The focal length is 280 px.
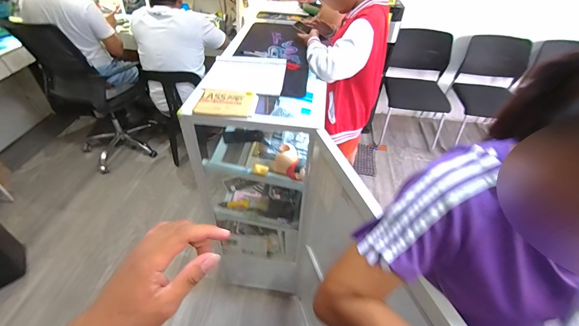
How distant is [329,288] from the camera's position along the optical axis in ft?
1.339

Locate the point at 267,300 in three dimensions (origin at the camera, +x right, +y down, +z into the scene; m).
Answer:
(-0.108, 0.674, 1.387)

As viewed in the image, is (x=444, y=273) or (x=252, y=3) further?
(x=252, y=3)

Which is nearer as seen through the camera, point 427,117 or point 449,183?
point 449,183

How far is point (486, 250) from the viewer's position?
1.180 feet

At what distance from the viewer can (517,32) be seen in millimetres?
1749

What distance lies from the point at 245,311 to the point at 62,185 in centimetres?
155.8

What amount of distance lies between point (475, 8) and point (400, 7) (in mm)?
552

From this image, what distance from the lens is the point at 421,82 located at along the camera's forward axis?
6.762ft

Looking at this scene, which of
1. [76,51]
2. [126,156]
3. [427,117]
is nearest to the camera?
[76,51]

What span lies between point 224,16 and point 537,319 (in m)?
2.190

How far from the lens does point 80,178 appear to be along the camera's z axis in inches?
77.61

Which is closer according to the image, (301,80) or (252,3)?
(301,80)

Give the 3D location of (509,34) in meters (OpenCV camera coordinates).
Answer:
(1.399, -0.815, 1.792)

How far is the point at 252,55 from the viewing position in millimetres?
1058

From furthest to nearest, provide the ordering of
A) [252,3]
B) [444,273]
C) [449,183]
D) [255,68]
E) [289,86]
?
[252,3], [255,68], [289,86], [444,273], [449,183]

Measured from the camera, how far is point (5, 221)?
163.7 cm

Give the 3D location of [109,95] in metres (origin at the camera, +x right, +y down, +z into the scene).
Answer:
(-1.166, -0.435, 1.826)

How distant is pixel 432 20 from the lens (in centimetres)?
205.3

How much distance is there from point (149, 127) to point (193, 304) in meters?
1.587

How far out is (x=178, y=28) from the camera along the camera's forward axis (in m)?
1.625

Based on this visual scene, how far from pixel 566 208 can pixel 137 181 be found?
2122 mm

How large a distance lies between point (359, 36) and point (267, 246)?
2.974ft
